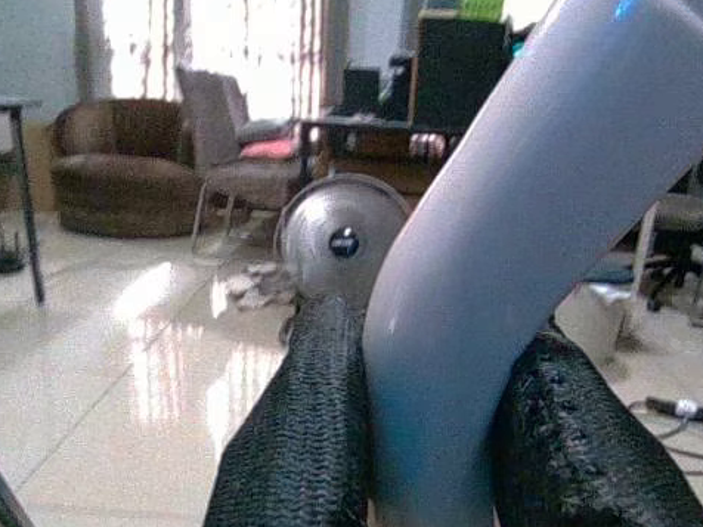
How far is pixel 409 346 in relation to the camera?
77mm

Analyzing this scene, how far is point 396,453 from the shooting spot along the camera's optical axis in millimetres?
77

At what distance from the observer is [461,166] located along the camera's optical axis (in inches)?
3.11

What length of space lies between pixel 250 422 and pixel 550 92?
5.6 centimetres

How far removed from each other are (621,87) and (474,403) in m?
0.041

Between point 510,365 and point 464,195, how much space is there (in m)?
0.022

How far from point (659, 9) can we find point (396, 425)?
0.189 ft

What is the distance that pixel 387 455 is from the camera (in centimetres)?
7.8

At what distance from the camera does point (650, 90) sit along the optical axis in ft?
0.220

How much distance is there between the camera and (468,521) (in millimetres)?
78

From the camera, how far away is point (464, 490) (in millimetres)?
76

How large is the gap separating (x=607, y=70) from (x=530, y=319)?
0.031 m

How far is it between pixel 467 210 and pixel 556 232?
11mm

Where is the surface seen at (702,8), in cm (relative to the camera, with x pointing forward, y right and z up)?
(7.0, 4.2, 3.0)

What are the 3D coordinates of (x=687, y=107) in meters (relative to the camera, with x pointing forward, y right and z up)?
(0.067, 0.038, 0.018)

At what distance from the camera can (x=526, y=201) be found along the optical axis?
0.232ft

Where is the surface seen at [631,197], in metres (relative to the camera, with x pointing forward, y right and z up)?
(0.071, 0.033, 0.008)

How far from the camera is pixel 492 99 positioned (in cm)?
8.0
